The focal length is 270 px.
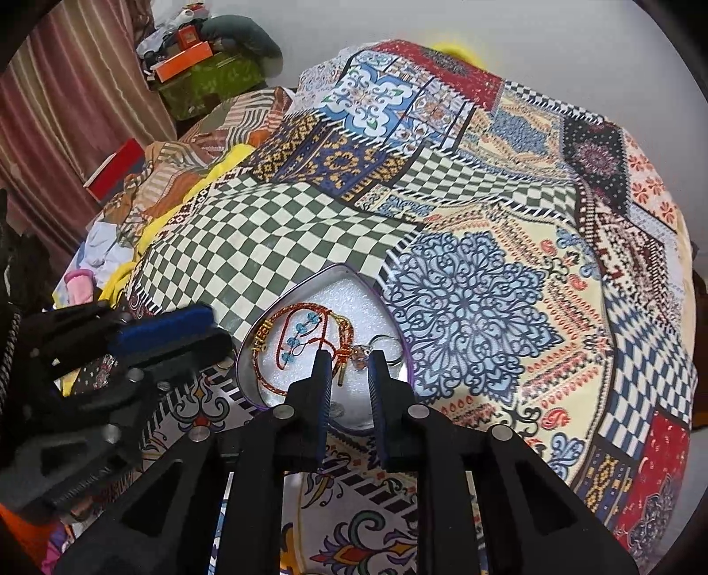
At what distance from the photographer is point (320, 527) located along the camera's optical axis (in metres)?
0.098

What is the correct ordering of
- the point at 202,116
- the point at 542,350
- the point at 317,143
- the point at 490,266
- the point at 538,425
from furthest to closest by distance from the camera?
the point at 202,116 > the point at 317,143 > the point at 490,266 > the point at 542,350 > the point at 538,425

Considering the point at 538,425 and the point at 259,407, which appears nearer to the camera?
the point at 538,425

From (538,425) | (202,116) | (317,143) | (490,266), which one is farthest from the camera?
(202,116)

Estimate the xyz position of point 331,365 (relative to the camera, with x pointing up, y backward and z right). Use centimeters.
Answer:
(-2.9, -10.8, -0.6)

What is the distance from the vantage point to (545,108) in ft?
1.121

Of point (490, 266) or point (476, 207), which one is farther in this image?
point (476, 207)

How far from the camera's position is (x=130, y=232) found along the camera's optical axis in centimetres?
50.1

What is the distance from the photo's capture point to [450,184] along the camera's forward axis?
0.899ft

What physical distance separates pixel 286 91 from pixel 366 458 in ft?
2.895

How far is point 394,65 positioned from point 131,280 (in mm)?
492

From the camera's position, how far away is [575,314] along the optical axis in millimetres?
134

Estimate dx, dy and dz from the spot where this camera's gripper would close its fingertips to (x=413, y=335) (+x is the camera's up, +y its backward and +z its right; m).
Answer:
(0.009, -0.037, 0.042)

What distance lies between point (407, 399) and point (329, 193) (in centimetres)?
22.3

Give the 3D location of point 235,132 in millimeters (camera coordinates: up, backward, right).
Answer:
(482, -673, -331)

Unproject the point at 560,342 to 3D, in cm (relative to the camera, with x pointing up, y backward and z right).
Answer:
(-3.1, -12.9, 13.4)

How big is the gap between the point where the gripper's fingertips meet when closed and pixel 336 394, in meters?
0.023

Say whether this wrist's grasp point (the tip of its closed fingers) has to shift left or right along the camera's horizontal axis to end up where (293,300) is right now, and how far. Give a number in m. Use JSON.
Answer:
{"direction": "left", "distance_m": 0.033}

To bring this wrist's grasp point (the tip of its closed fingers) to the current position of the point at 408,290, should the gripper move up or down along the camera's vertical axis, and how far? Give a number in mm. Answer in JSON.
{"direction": "up", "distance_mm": 38}

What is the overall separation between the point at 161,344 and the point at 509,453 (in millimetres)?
137

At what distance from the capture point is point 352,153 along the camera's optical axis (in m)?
0.309

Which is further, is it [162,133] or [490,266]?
[162,133]

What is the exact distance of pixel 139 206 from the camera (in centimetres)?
54.1

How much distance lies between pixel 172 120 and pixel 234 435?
181.0 cm

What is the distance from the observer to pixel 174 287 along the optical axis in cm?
22.0

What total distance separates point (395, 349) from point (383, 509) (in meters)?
0.086

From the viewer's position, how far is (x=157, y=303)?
22.2 cm
